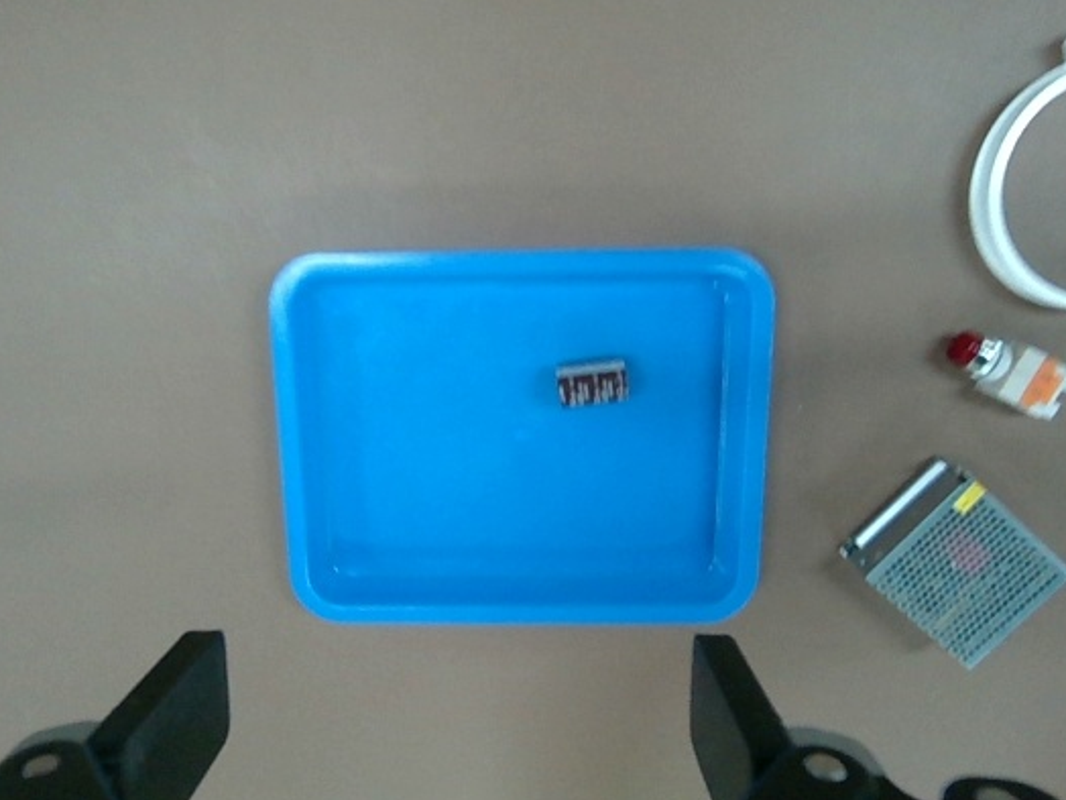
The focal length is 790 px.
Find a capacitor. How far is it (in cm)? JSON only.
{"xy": [595, 383], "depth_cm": 53.5}
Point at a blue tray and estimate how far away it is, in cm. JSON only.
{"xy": [342, 497], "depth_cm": 57.6}
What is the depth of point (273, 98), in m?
0.521
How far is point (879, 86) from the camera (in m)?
0.516
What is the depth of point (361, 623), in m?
0.598
